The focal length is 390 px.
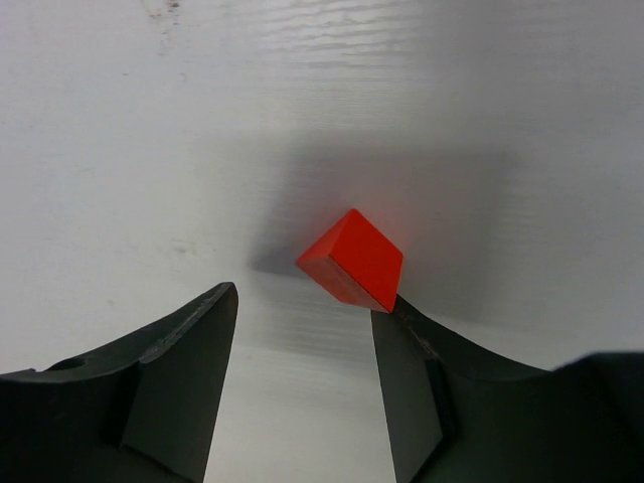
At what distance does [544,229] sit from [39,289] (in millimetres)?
234

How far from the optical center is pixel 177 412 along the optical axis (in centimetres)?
9.2

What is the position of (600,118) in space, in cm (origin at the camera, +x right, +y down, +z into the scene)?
(7.6, -3.5, 10.5)

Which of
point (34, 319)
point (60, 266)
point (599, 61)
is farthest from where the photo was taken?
point (34, 319)

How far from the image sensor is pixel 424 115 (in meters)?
0.116

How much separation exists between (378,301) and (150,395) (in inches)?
2.65

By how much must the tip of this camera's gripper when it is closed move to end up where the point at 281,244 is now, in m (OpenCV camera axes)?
(-0.009, -0.018, 0.002)

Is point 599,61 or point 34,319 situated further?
point 34,319

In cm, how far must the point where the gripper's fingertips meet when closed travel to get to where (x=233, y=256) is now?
3.3

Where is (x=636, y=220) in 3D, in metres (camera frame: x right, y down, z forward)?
(0.094, -0.008, 0.115)

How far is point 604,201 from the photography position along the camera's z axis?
115 mm

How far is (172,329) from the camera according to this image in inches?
3.83

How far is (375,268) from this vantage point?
0.125m

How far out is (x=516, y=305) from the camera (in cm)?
13.8

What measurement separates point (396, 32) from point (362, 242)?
6.2 centimetres

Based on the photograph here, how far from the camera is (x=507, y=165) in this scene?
0.117 meters

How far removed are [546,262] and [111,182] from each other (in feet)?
0.541

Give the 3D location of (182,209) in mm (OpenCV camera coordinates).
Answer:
(-54, -15, 156)

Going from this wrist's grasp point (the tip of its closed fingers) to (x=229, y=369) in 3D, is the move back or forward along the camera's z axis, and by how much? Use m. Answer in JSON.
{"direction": "forward", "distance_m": 0.045}

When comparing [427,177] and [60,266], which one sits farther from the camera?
[60,266]

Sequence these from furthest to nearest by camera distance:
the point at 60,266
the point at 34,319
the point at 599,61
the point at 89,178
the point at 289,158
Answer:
1. the point at 34,319
2. the point at 60,266
3. the point at 89,178
4. the point at 289,158
5. the point at 599,61

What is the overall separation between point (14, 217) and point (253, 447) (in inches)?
6.71

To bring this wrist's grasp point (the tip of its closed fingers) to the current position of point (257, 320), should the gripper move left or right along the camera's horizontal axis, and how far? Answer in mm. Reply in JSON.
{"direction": "left", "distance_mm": 21}

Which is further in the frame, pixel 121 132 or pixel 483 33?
pixel 121 132

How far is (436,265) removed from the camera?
138 mm

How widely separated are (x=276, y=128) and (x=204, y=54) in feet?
0.104

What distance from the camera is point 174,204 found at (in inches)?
6.12
